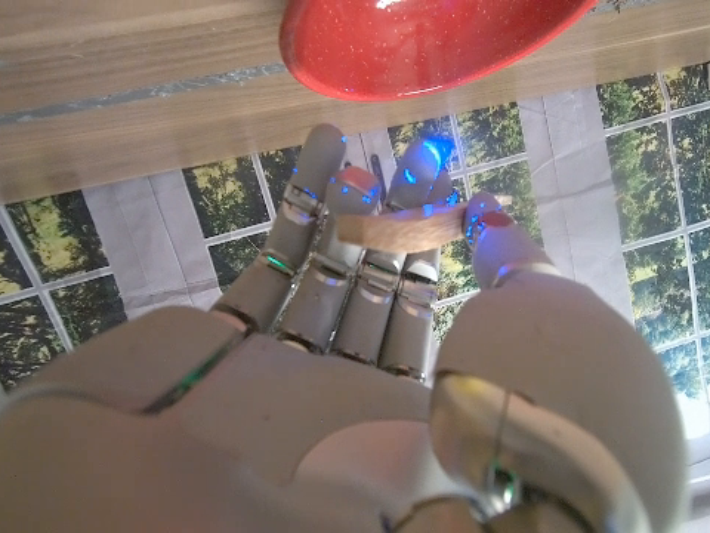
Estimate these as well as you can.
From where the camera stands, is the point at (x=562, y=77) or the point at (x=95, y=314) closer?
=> the point at (x=562, y=77)
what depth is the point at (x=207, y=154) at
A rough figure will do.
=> 51 centimetres
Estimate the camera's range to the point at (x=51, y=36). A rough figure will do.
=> 22 centimetres
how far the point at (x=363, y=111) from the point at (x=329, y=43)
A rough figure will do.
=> 26 centimetres
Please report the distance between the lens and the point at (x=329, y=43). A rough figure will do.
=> 20 centimetres
